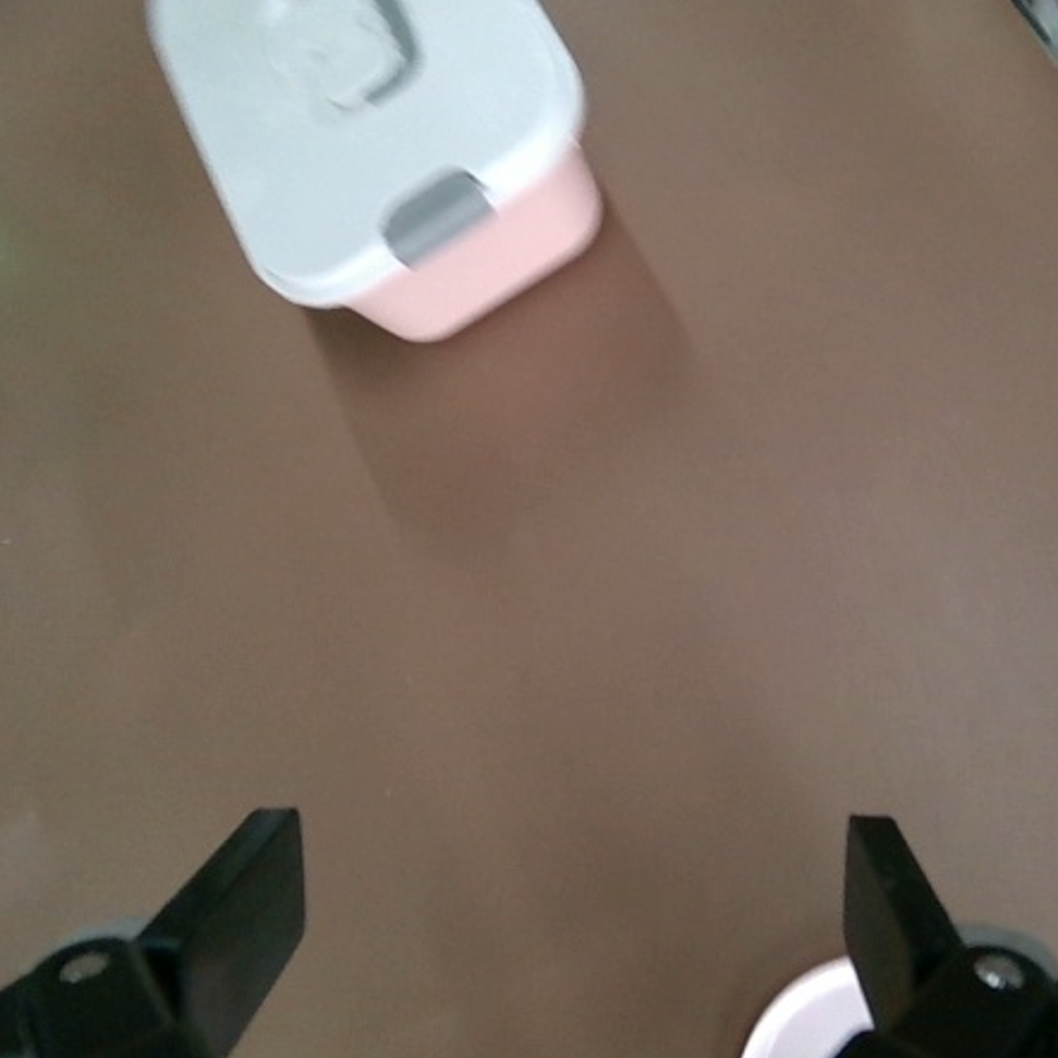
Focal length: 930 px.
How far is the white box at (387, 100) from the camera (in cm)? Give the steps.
Real size ~ 24.6 cm
Edge pixels: (211, 178), (553, 28)
Apparent size = sqrt((553 - 211)**2 + (178 - 28)**2) = 373 px
Distance = focal length * real size / apparent size = 930 * 24.6 / 373 = 61.3 cm
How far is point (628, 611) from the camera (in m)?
0.636
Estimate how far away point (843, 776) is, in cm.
57.8
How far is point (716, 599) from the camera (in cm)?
62.3
